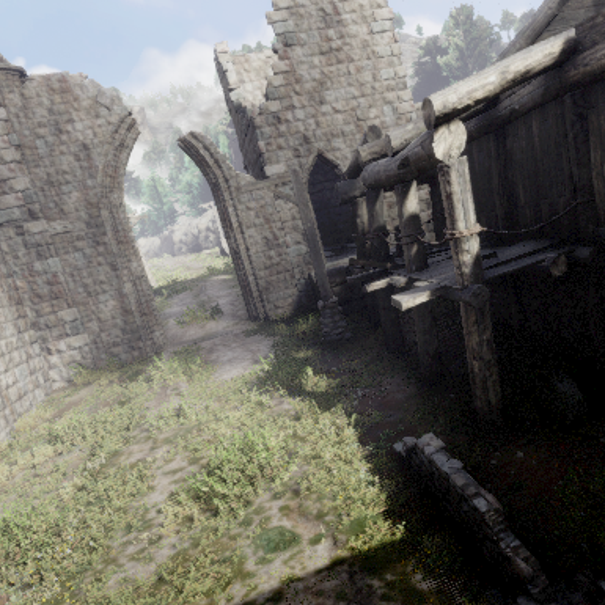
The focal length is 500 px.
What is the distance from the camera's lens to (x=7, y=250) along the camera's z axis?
16.5m

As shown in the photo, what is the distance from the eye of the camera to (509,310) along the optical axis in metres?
10.3

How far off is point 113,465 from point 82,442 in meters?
2.29

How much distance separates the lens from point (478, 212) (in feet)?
35.6

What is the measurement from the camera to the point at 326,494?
23.2 ft

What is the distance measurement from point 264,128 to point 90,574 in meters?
14.6

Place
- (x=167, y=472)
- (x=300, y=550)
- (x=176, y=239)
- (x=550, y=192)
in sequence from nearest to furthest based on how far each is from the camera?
1. (x=300, y=550)
2. (x=550, y=192)
3. (x=167, y=472)
4. (x=176, y=239)

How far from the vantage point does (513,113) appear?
8.50 meters

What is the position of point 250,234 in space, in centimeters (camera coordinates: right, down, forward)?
(-171, -237, 1803)

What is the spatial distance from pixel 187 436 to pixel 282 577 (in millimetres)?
5041

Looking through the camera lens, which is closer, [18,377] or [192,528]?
[192,528]

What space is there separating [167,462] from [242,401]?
2.29 meters

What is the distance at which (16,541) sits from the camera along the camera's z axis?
7.98 meters

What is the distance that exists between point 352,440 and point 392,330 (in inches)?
161

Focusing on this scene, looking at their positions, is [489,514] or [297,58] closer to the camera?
[489,514]

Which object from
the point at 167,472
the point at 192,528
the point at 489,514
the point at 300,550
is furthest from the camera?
the point at 167,472

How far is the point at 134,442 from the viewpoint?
1079 centimetres

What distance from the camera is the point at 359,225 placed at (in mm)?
13720

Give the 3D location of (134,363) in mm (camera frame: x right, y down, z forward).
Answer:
(-5236, 1955, 16784)

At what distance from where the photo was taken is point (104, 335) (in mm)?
17431

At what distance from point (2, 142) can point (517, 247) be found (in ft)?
50.1

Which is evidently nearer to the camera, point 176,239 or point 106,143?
point 106,143

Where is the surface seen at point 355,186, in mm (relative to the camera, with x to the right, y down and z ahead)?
(1487, -3102, 13347)
